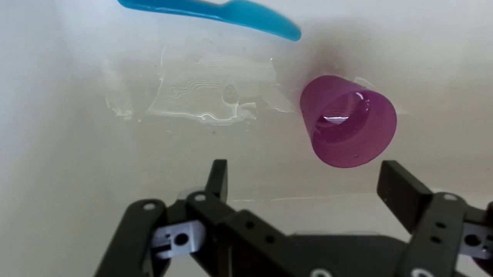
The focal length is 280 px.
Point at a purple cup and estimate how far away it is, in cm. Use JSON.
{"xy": [349, 117], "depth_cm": 31.0}
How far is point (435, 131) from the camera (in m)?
0.353
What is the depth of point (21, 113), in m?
0.212
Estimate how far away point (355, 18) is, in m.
0.279
